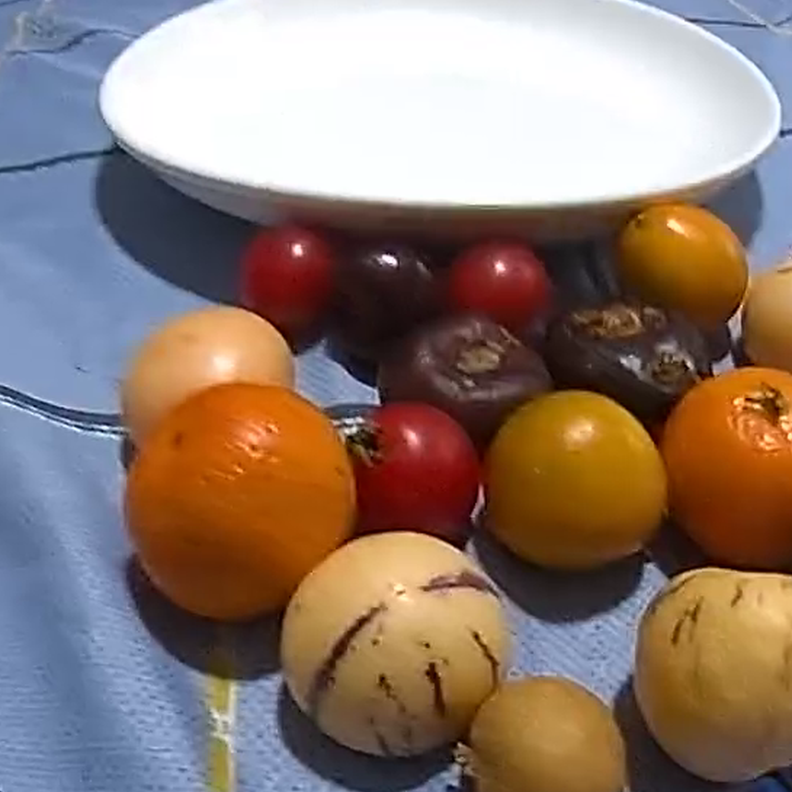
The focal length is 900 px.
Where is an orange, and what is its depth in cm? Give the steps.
Location: (240, 494)
Opposite edges: (154, 584), (320, 411)
Size in pixels = √((320 - 154)² + (584 - 411)²) = 240 px
True size ≈ 4.6 cm
Depth = focal length · true size / size in pixels = 900 · 4.6 / 240 = 17.2 cm
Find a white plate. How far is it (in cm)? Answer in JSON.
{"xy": [442, 106], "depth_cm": 33.3}
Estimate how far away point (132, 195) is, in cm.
30.9
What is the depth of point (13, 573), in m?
0.191
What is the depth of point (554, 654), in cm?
17.6
